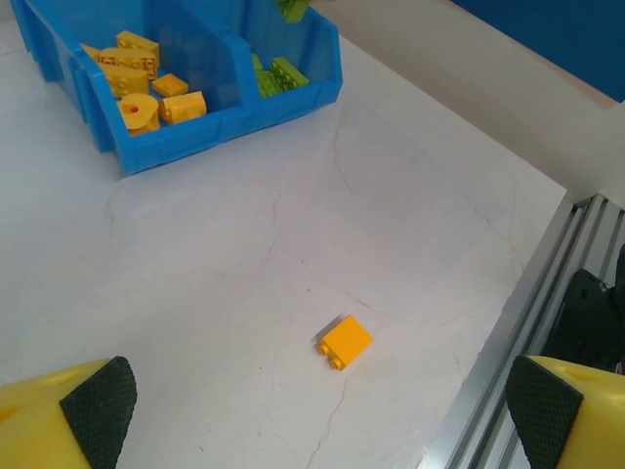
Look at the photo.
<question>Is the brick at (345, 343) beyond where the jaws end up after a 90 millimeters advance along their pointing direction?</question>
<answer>Yes.</answer>
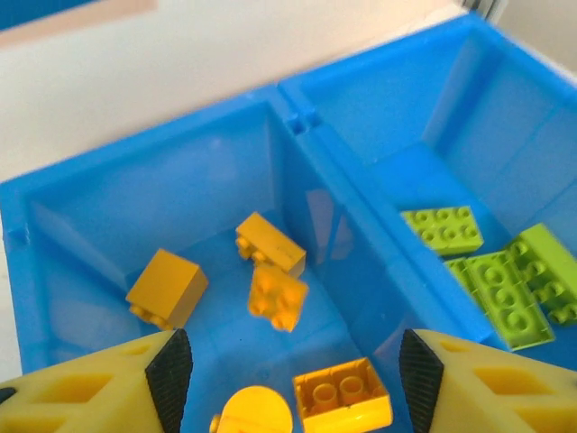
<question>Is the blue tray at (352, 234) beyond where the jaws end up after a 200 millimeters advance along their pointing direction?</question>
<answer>No.</answer>
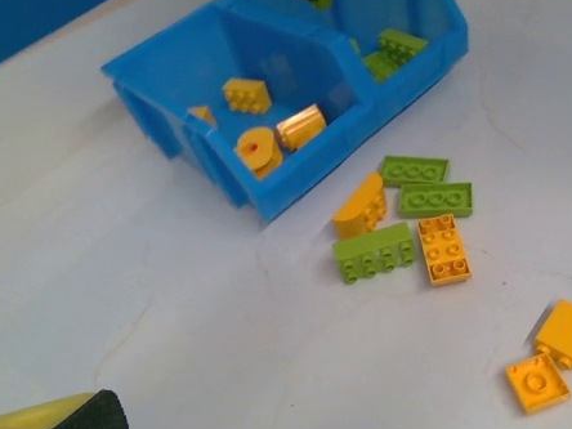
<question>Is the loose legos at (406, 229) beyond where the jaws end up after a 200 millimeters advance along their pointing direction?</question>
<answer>Yes.</answer>
